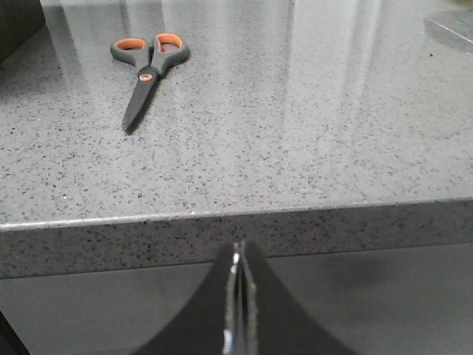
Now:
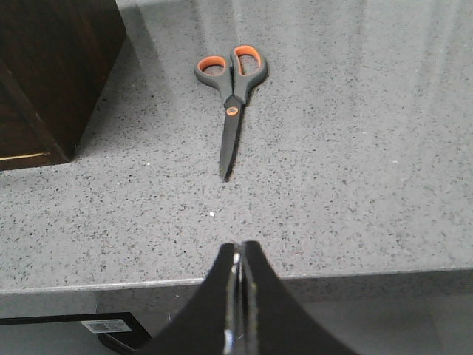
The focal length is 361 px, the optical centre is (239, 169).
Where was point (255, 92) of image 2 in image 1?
[174, 69]
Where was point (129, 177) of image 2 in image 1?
[12, 130]
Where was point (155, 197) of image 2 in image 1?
[39, 146]
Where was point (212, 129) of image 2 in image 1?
[121, 93]
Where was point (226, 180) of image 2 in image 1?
[129, 133]
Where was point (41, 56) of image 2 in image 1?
out of view
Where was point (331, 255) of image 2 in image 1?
[238, 194]
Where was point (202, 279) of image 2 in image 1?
[80, 219]
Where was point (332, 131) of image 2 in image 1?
[249, 99]
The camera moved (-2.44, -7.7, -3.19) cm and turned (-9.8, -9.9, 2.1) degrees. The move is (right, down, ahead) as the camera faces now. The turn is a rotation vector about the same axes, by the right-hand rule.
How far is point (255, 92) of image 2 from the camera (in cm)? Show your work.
Same point in image 1: (174, 69)
Lens distortion: small
With the camera's turn undone = (174, 69) rotated by (9.8, 9.9, -2.1) degrees = (230, 2)
Parallax in y = 2 - 92 = -90 px
Pixels from centre = 2 - 169 = -167 px
Depth = (focal length * move down - pixels from centre * move ahead) / parallax = (361 * (-7.7) - (-167) * (-3.19)) / (-90) = (-2779.7 - 532.73) / (-90) = -3312.43 / (-90) = 36.8 cm
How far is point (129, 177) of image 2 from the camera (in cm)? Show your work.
Same point in image 1: (12, 130)
Lens distortion: small
With the camera's turn undone = (12, 130) rotated by (9.8, 9.9, -2.1) degrees = (84, 79)
Parallax in y = 79 - 177 = -98 px
Pixels from centre = 79 - 169 = -90 px
Depth = (focal length * move down - pixels from centre * move ahead) / parallax = (361 * (-7.7) - (-90) * (-3.19)) / (-98) = (-2779.7 - 287.1) / (-98) = -3066.8 / (-98) = 31.3 cm
